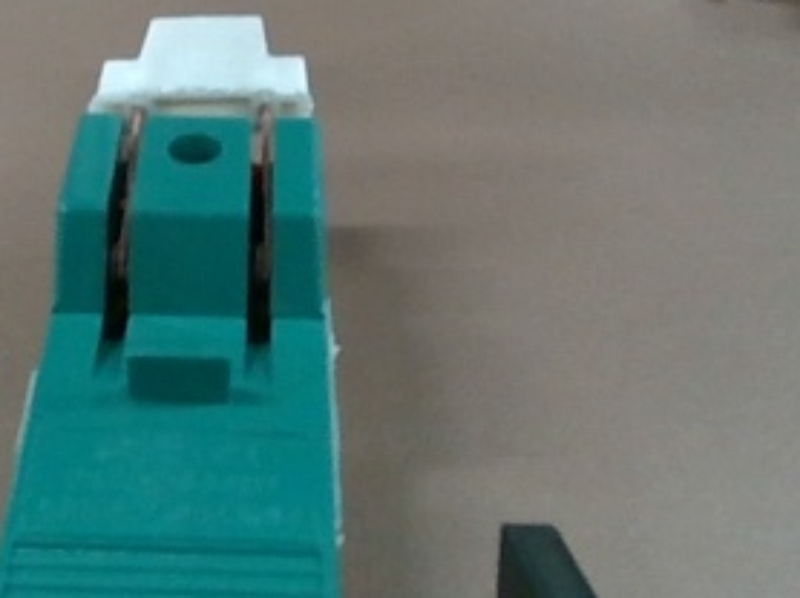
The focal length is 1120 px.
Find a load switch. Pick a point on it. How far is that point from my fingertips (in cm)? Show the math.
Where the fingertips would meet: pixel (169, 586), depth ≈ 16.4 cm
Load switch: pixel (176, 438), depth ≈ 15.5 cm
Ahead = object depth − fingertip depth = 15.5 − 16.4 = -0.9 cm
Right of the fingertips ≈ 0.2 cm
Down from the fingertips ≈ -2.4 cm
Straight-line distance = √(ahead² + right² + down²) = √((-0.9)² + 0.2² + (-2.4)²) = 2.6 cm
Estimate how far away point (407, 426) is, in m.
0.197
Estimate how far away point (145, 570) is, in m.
0.138
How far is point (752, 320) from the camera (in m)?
0.220
